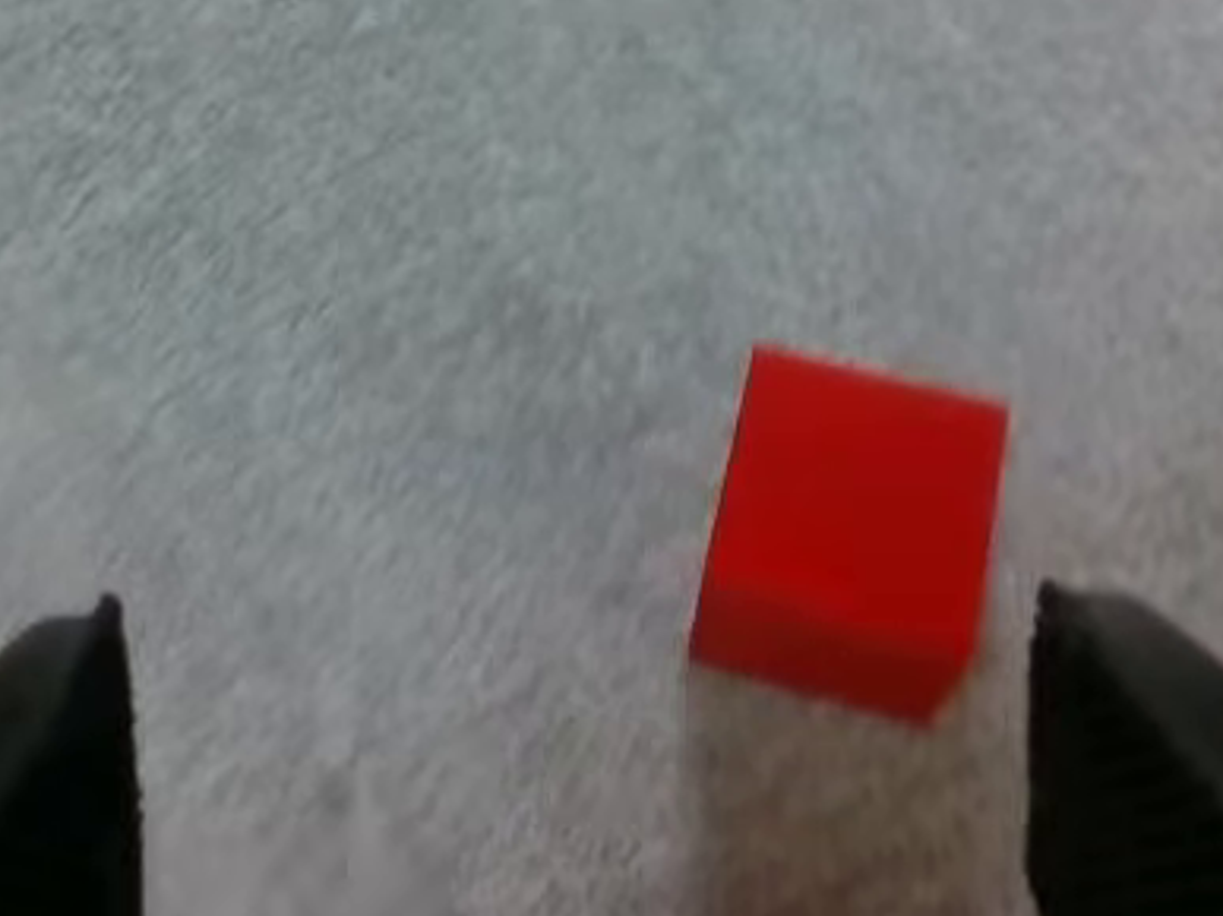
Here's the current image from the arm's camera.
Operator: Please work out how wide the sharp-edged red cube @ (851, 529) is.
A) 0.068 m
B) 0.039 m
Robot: B)
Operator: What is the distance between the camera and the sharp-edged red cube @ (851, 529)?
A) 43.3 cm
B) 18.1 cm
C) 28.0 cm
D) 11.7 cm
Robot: C)
